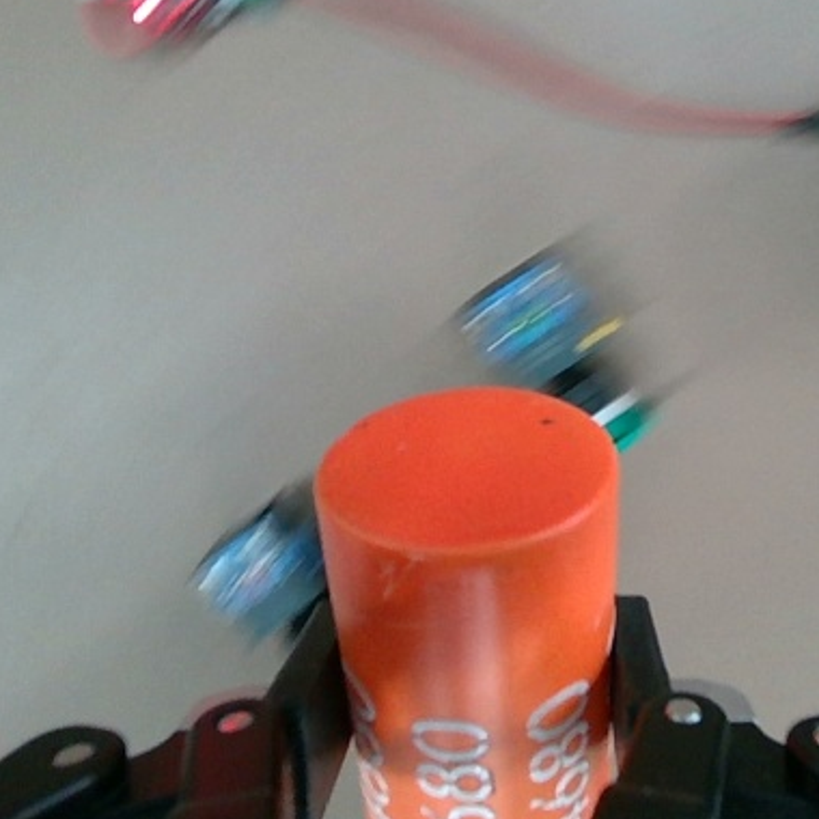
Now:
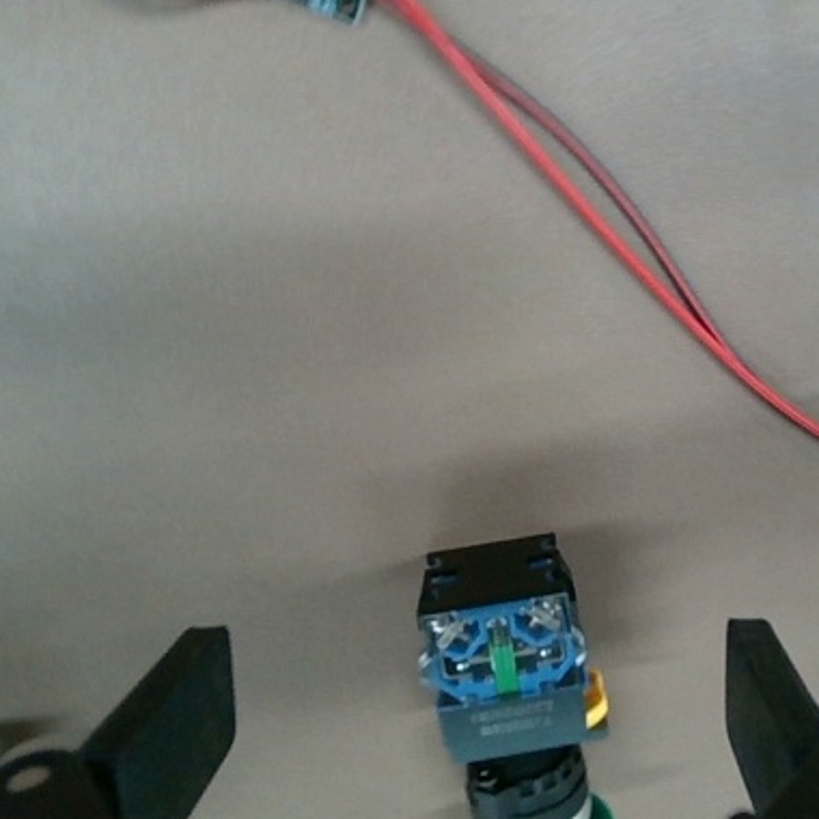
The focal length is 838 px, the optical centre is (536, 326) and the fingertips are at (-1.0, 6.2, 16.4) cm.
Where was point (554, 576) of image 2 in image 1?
[550, 258]
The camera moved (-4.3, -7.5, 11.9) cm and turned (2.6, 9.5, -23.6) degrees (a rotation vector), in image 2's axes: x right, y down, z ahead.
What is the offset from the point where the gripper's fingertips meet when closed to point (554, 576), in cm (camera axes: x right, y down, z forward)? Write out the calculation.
Same point in image 1: (550, 258)
Lens distortion: small
Without the rotation = (550, 258) rotated by (-2.6, -9.5, 23.6) degrees = (433, 278)
Parallax in y = 278 − 576 = -298 px
Pixels from centre = 278 − 326 = -48 px
Depth = (focal length × move down − pixels from centre × move ahead) ÷ parallax = (838 × (-7.5) − (-48) × 11.9) ÷ (-298) = (-6285 − (-571.2)) ÷ (-298) = -5713.8 ÷ (-298) = 19.2 cm
Right of the camera = (x − centre x) × depth ÷ focal length = (554 − 536) × 19.2 ÷ 838 = 0.4 cm
Down from the camera = (y − centre y) × depth ÷ focal length = (576 − 326) × 19.2 ÷ 838 = 5.7 cm
Offset = (right, down, depth) − fingertips = (0.4, 5.7, 19.2) − (-1.0, 6.2, 16.4) = (1.4, -0.5, 2.8) cm
Between the fingers? no
